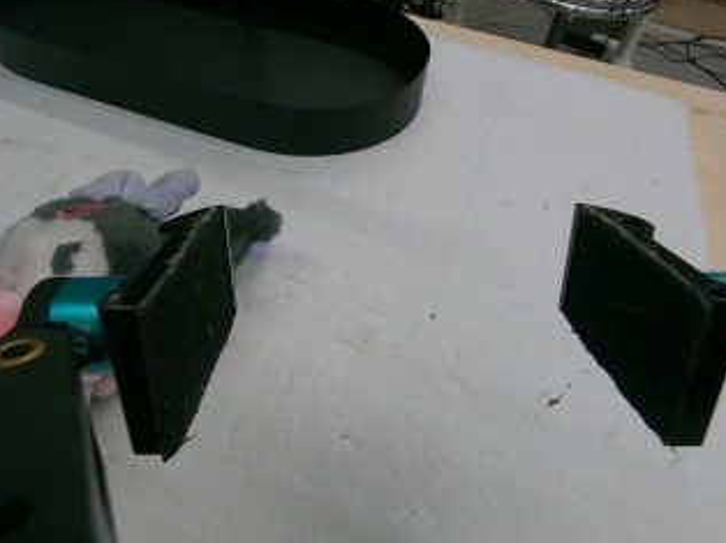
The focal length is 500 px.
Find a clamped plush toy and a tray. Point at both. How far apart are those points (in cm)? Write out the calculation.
Clamped plush toy: pixel (86, 236), depth ≈ 15.2 cm
Tray: pixel (280, 70), depth ≈ 33.4 cm
Difference across the image ≈ 12.5 cm
Depth difference = 33.4 − 15.2 = 18.2 cm
Total distance = √(difference across the image² + depth difference²) = √(12.5² + 18.2²) = 22.1 cm
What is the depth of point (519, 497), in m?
0.165
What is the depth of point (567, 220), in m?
0.259
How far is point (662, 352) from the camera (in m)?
0.078
